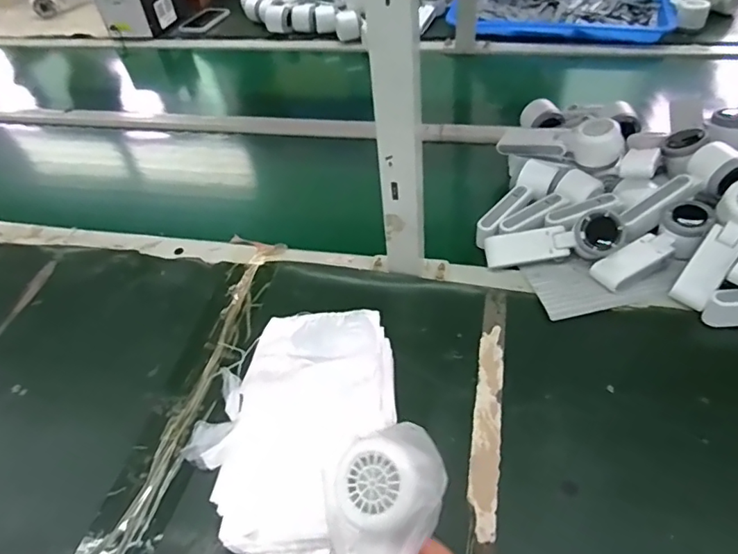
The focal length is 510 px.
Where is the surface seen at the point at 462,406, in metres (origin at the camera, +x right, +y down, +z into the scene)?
(0.097, 0.135, 0.537)

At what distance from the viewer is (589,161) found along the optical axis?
698 mm

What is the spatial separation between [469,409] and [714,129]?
52.1 cm

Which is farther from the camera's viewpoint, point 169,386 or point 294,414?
point 169,386

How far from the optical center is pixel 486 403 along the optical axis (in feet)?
1.75

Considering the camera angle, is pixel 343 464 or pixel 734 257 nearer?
pixel 343 464

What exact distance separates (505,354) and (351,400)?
19.4 cm

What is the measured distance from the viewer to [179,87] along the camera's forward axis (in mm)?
1398

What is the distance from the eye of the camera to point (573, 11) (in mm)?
1119

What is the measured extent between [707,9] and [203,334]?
117.0cm

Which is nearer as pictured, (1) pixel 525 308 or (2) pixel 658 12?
(1) pixel 525 308

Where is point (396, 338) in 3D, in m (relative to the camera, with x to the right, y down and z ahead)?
(0.032, 0.070, 0.589)

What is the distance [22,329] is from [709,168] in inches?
35.14

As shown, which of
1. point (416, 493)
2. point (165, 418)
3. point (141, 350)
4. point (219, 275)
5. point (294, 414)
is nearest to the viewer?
point (416, 493)

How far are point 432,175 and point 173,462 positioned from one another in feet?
3.10

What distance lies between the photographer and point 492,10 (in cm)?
118.1

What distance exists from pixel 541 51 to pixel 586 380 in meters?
0.84

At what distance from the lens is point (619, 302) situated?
598mm

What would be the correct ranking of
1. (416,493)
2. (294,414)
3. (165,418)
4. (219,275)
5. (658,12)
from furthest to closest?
(658,12) > (219,275) > (165,418) > (294,414) > (416,493)

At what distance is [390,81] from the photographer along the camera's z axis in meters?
0.47

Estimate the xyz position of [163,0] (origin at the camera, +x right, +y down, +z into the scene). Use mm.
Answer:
(-531, -715, 1332)

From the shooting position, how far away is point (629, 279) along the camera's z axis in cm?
61.0

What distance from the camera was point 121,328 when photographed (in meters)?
0.65
